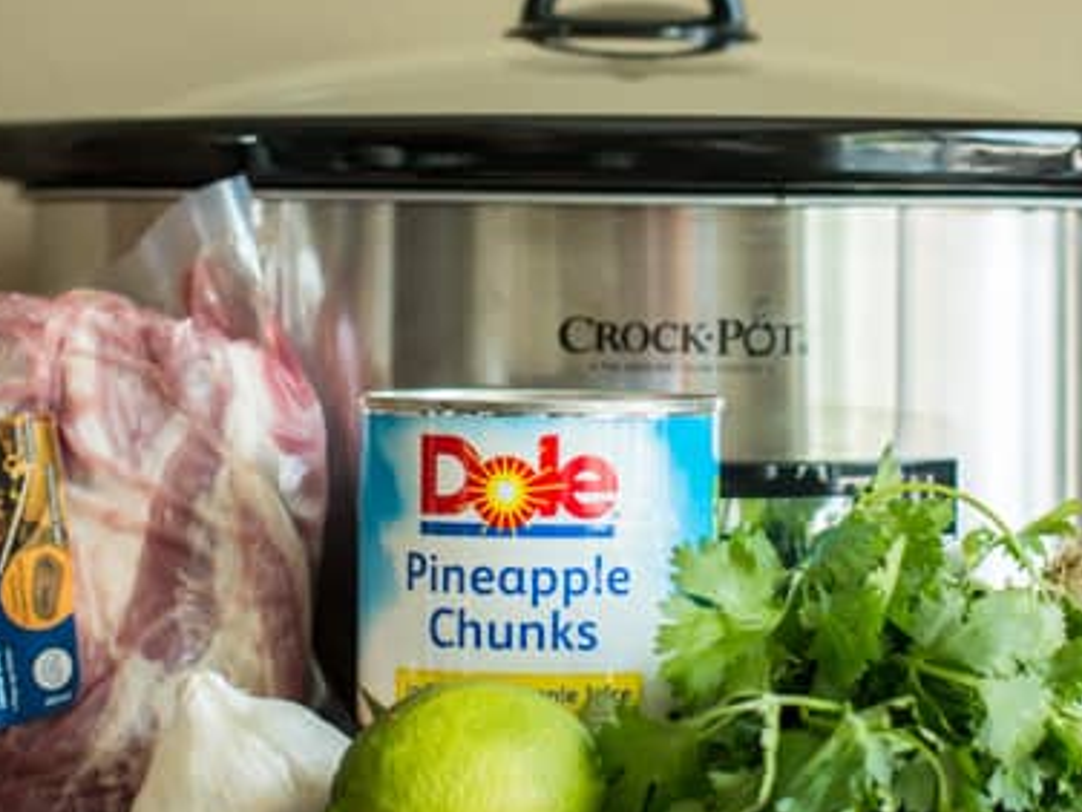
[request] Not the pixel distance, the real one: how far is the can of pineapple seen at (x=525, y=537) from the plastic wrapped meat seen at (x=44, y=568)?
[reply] around 11.9 cm
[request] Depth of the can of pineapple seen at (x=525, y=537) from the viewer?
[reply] around 97.3 cm
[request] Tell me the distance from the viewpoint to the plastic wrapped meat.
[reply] around 99.0 cm
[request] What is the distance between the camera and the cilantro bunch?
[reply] around 90.5 cm
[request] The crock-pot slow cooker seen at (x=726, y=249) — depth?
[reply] around 105.5 cm
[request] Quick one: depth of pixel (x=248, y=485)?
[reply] around 101.9 cm
